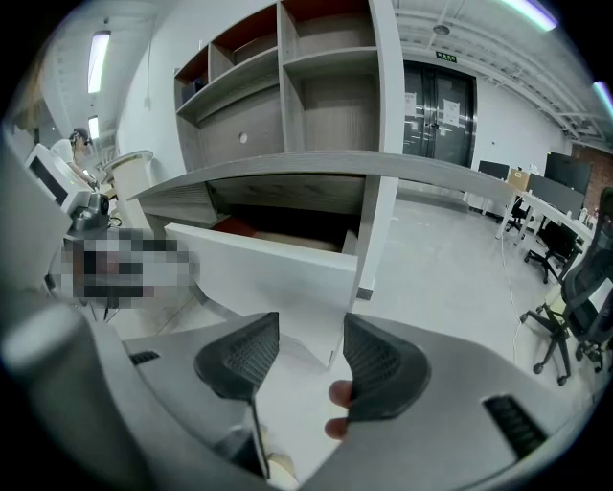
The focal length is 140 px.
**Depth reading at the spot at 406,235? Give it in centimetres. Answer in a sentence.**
Its depth is about 128.0 centimetres.

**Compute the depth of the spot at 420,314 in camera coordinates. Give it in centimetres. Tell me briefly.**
63.0 centimetres or so.

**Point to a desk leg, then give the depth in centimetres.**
379,240, 56.6 centimetres

